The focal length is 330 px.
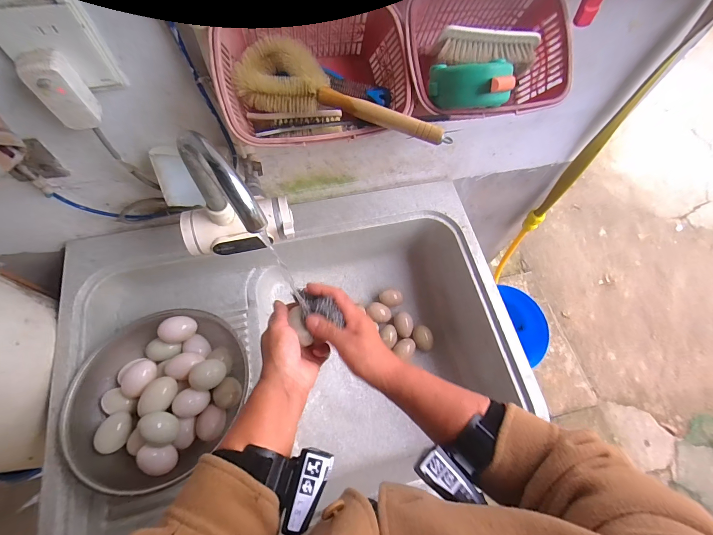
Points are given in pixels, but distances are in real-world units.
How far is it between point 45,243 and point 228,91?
1.735ft

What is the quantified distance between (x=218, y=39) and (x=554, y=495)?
53.7 centimetres

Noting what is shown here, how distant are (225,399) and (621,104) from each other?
2.999 ft

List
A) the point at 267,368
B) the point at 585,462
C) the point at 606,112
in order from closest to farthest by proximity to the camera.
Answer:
the point at 585,462
the point at 267,368
the point at 606,112

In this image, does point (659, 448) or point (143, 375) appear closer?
point (143, 375)

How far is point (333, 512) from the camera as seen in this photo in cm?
27.8

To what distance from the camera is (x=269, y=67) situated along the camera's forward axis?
15.13 inches

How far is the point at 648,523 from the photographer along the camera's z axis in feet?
0.720

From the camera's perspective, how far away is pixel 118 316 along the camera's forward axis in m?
0.656

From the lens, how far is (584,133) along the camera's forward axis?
0.718 metres

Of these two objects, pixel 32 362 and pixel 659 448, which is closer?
pixel 32 362

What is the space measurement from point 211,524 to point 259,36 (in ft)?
1.604

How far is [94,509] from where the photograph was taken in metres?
0.496

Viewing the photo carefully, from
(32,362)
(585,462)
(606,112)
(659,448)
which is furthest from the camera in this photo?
(659,448)

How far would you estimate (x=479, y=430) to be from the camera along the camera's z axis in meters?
0.328

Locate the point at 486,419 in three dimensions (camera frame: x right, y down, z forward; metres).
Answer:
(0.133, 0.156, 0.333)

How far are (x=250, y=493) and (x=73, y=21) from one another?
0.493 metres

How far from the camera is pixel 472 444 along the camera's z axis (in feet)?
1.078

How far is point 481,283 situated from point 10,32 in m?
0.727

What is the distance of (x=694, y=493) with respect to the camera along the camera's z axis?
4.213ft

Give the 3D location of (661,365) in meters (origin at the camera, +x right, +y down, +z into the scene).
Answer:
(1.459, 0.467, 1.559)

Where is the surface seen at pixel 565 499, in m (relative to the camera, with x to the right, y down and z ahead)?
(0.168, 0.187, 0.263)

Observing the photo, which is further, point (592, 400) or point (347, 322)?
point (592, 400)
